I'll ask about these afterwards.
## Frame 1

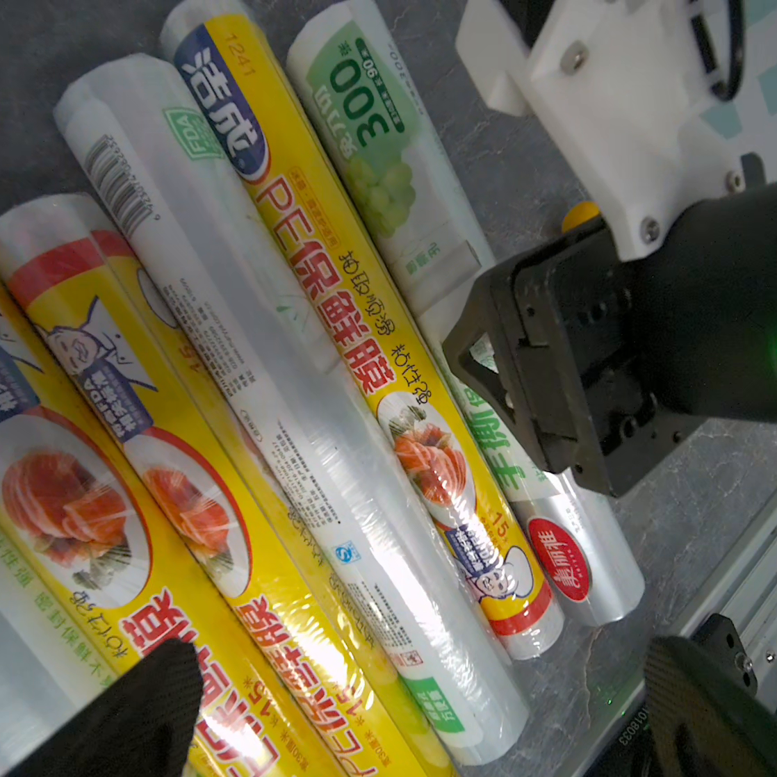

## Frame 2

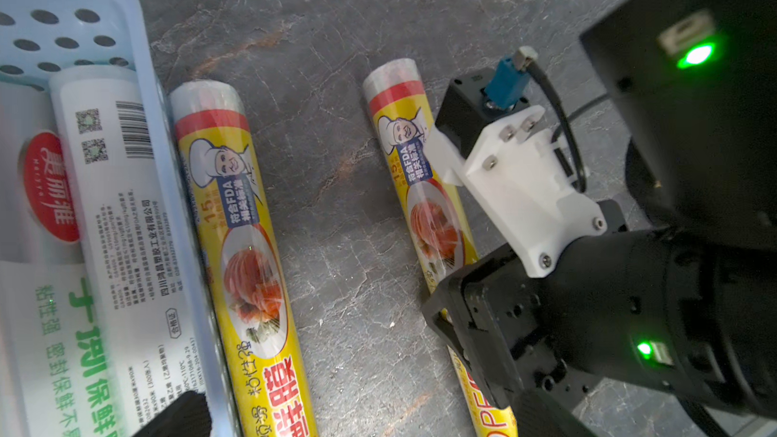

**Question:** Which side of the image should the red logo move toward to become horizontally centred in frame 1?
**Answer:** left

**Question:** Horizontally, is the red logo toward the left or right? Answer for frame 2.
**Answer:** left

